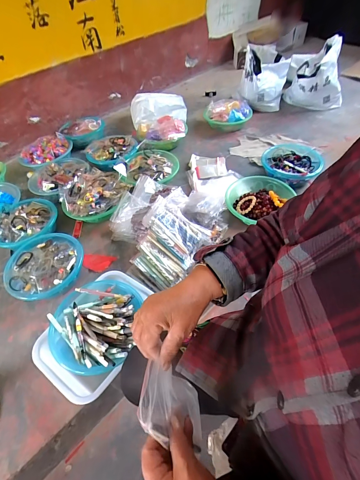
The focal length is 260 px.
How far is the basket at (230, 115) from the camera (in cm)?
130.8
